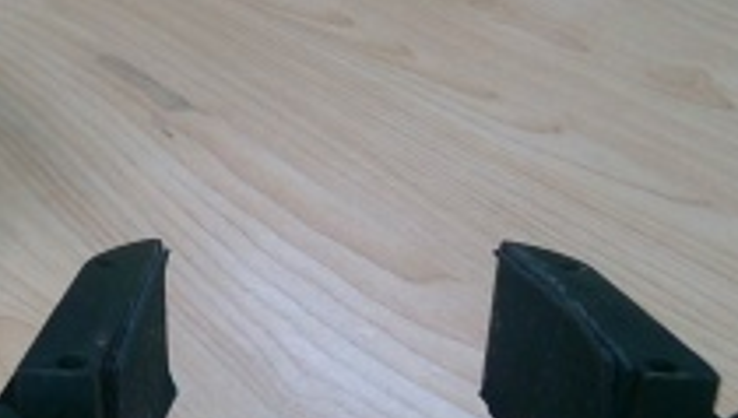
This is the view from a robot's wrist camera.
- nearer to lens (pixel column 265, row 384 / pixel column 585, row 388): pixel column 585, row 388
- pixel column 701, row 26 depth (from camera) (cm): 40
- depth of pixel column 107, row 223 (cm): 29
